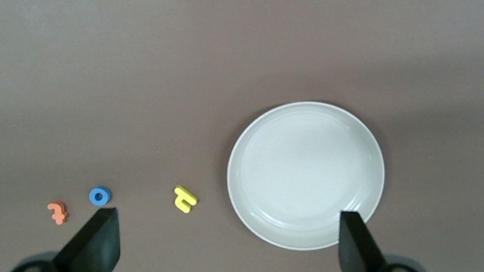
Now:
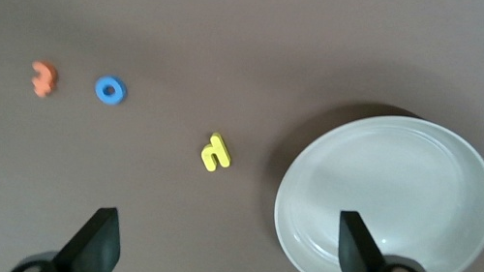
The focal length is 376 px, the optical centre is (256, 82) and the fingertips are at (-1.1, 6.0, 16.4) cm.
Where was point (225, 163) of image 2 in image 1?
[193, 202]
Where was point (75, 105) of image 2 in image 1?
[84, 218]
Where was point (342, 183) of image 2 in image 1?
[272, 160]
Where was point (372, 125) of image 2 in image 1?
[274, 114]
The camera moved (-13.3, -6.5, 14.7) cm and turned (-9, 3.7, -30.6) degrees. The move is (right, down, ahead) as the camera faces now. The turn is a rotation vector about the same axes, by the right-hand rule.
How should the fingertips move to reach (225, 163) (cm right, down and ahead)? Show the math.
Same point in image 1: (193, 202)
Lens distortion: small
Corrected for the turn = (193, 202) rotated by (9, -3.7, 30.6) degrees = (134, 90)
Disparity in x = 134 - 225 = -91 px
Pixels from centre = 134 - 256 = -122 px
Depth = (focal length × move right - pixels from centre × move ahead) / disparity = (376 × (-13.3) - (-122) × 14.7) / (-91) = (-5000.8 - (-1793.4)) / (-91) = -3207.4 / (-91) = 35.2 cm
Right of the camera = (x - centre x) × depth / focal length = (225 - 256) × 35.2 / 376 = -2.9 cm
Down from the camera = (y - centre y) × depth / focal length = (163 - 82) × 35.2 / 376 = 7.6 cm
From the fingertips = (right, down, depth) - fingertips = (-2.9, 7.6, 35.2) - (-1.1, 6.0, 16.4) = (-1.8, 1.6, 18.8) cm
Between the fingers? no
